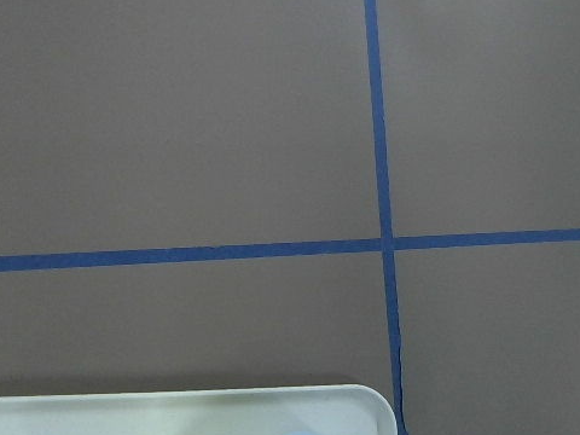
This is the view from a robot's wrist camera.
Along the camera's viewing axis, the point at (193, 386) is 391 mm out.
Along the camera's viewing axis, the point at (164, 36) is 413 mm out.
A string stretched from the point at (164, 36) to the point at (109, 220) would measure 140 mm.
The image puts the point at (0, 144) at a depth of 380 mm.
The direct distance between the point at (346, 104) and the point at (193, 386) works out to 238 mm.
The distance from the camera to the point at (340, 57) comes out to 443 mm.
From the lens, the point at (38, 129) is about 387 mm away.
